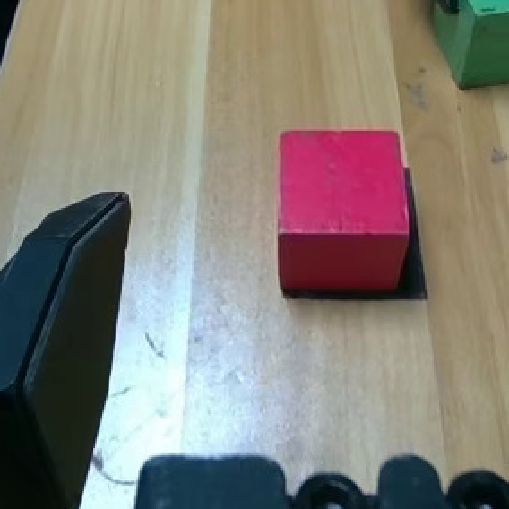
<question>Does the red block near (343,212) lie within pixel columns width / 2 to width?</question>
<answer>yes</answer>
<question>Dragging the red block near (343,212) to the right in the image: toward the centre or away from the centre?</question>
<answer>away from the centre</answer>
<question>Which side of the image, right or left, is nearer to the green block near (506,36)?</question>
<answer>right</answer>
